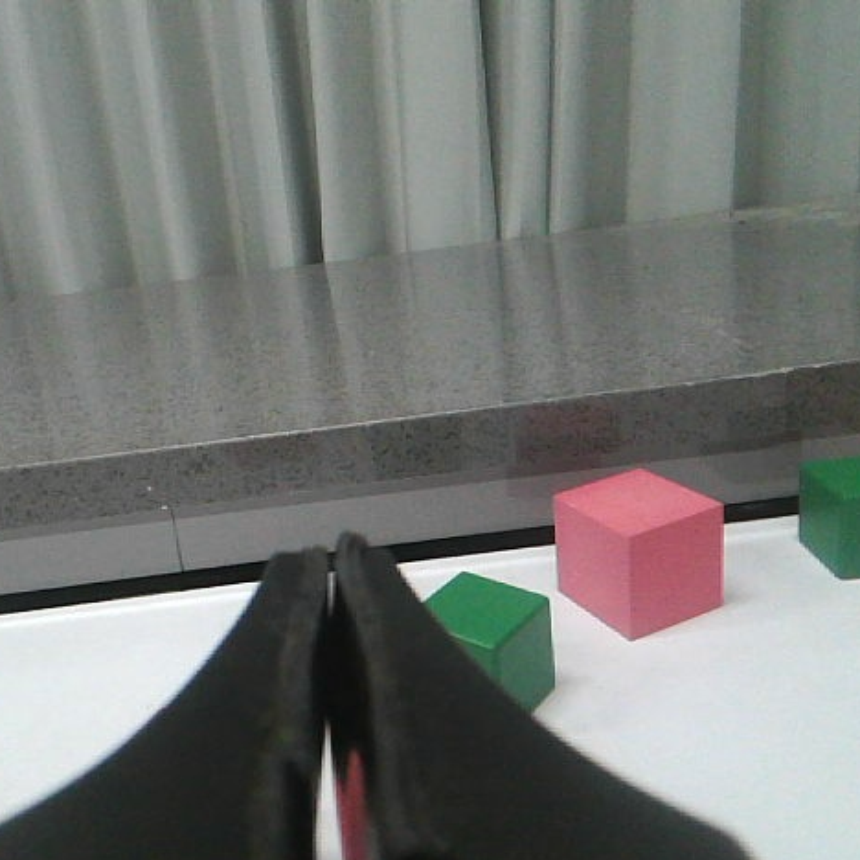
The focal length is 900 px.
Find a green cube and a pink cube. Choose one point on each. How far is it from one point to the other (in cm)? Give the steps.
Green cube: pixel (500, 623), depth ~ 40.6 cm
Pink cube: pixel (640, 537), depth ~ 44.6 cm
Offset across the image ~ 8.3 cm
Depth offset = 44.6 - 40.6 = 4.0 cm
Total distance = sqrt(offset across the image**2 + depth offset**2) = sqrt(8.3**2 + 4.0**2) = 9.2 cm
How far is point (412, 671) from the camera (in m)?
0.086
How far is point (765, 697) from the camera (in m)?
0.411
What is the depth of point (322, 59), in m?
1.079
